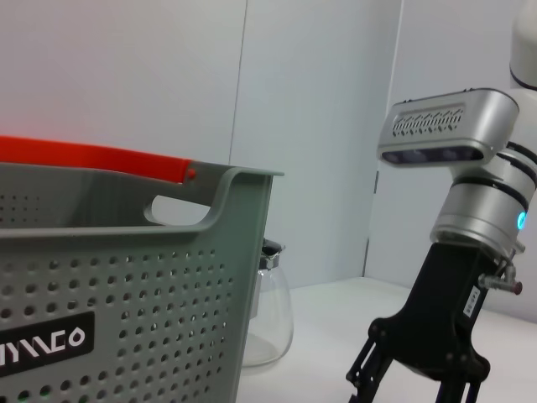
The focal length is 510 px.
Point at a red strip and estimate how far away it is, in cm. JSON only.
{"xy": [18, 150], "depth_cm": 46.6}
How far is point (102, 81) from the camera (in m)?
0.533
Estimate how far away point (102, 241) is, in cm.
25.7
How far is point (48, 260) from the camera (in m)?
0.238
